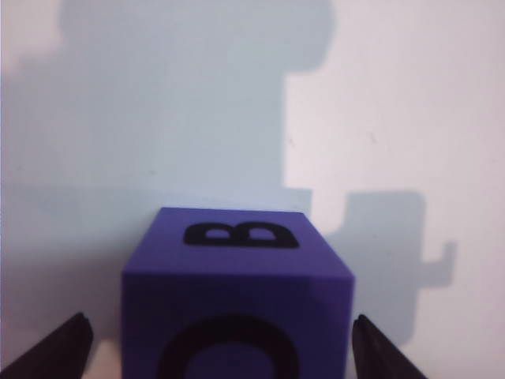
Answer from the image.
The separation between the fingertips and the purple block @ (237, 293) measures 2.2 centimetres.
